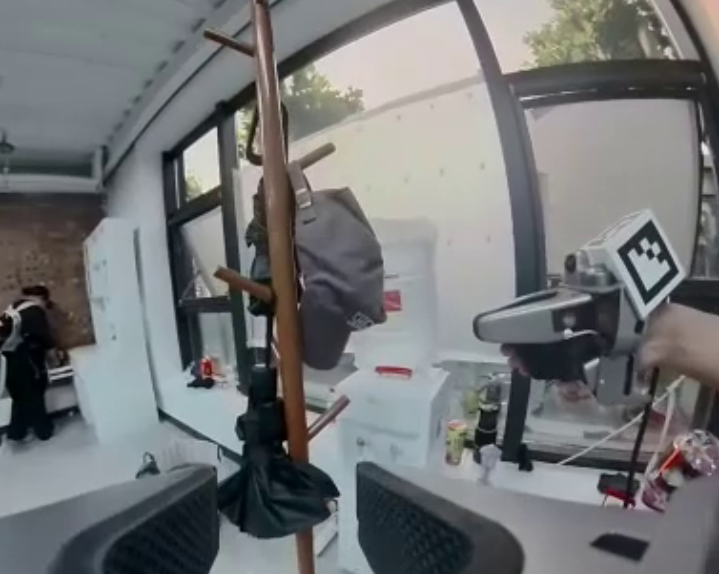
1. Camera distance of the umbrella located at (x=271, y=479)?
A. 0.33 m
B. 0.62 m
A. 0.33 m
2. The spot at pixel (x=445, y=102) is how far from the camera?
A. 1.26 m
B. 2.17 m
A. 1.26 m
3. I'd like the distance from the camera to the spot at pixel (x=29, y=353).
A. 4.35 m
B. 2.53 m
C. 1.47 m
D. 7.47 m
C. 1.47 m
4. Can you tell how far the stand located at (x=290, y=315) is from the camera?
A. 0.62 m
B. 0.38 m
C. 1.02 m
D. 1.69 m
B. 0.38 m
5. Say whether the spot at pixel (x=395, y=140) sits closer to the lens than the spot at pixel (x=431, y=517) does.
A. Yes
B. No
B. No
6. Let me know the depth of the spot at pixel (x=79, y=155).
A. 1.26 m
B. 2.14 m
B. 2.14 m
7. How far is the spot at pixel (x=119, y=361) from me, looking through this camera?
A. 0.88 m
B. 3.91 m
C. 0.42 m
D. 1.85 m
D. 1.85 m
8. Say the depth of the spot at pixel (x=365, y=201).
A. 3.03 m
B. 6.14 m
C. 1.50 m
C. 1.50 m
